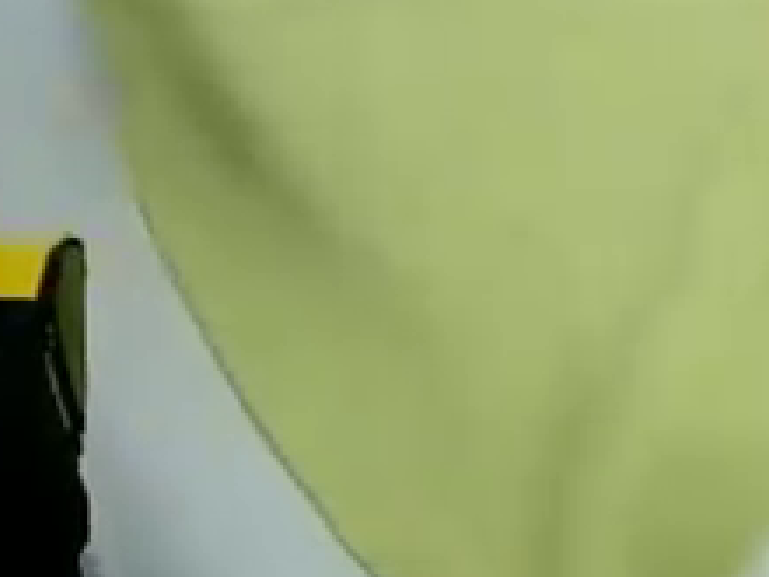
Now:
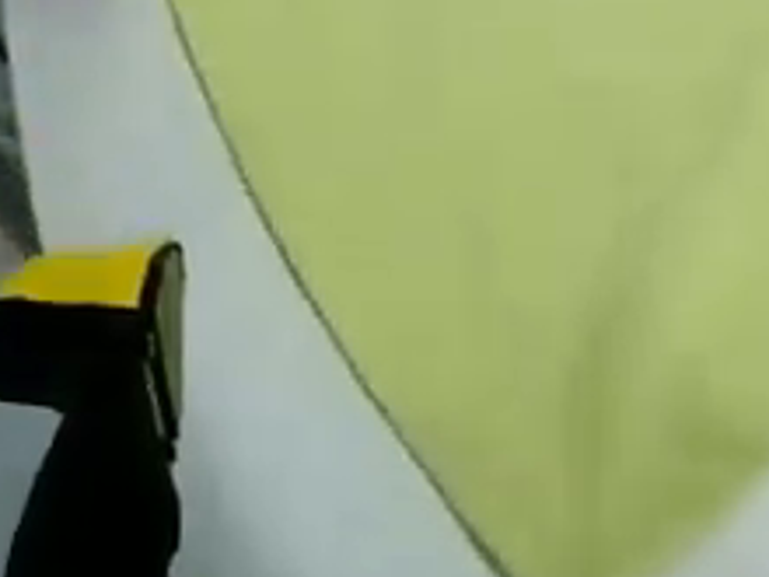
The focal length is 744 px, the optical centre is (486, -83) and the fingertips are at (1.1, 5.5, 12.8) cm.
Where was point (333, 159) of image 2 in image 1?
[295, 338]
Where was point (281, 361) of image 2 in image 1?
[246, 496]
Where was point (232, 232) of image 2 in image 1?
[209, 407]
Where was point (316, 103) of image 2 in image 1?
[275, 287]
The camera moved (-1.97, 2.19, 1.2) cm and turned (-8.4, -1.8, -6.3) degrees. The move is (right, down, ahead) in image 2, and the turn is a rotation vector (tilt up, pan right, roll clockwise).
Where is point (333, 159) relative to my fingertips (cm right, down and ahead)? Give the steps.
In image 1: (295, 338)
Lens distortion: too large to triangulate
Estimated depth ≈ 19.4 cm
Right of the camera ≈ -4.2 cm
Down from the camera ≈ 6.6 cm
From the fingertips = (right, down, depth) − fingertips = (-4.2, 6.6, 19.4) − (1.1, 5.5, 12.8) = (-5.3, 1.1, 6.6) cm
Between the fingers? no
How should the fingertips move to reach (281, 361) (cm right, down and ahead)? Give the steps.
In image 1: (246, 496)
Lens distortion: too large to triangulate
Estimated depth ≈ 15.1 cm
Right of the camera ≈ -4.9 cm
Down from the camera ≈ 10.7 cm
From the fingertips = (right, down, depth) − fingertips = (-4.9, 10.7, 15.1) − (1.1, 5.5, 12.8) = (-6.0, 5.2, 2.3) cm
Between the fingers? no
